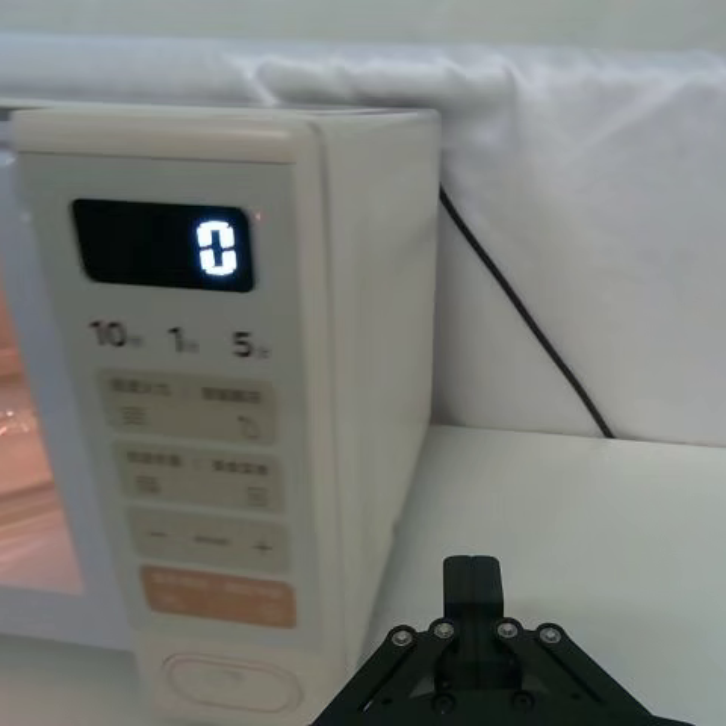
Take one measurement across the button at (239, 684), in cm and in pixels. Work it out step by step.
Physical size ≈ 5.8 cm
Endpoints: (164, 673), (303, 694)
Size in the image = √((303 − 164)² + (694 − 673)²) = 141 px
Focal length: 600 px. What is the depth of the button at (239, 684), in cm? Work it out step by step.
Depth = focal length × physical size / size in the image = 600 × 5.8 / 141 = 24.7 cm
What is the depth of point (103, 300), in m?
0.175
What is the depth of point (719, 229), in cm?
42.7
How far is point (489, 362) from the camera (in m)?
0.498
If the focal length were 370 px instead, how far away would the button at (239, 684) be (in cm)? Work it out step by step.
Depth = focal length × physical size / size in the image = 370 × 5.8 / 141 = 15.2 cm
